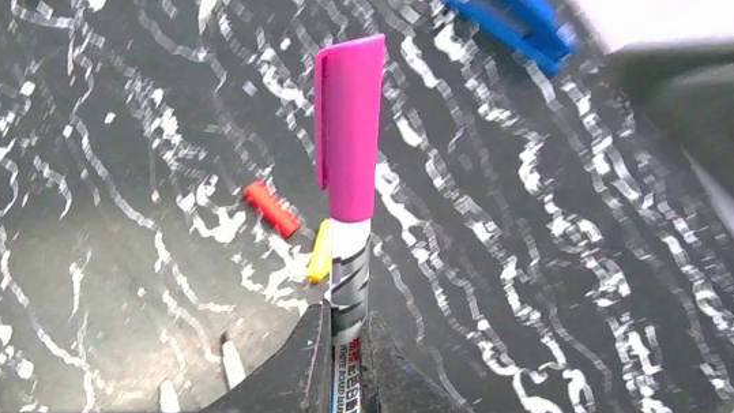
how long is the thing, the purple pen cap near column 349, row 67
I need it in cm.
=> about 4.0 centimeters
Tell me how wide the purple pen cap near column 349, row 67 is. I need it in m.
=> about 0.014 meters
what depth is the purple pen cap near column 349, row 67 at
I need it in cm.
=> about 11.2 centimeters
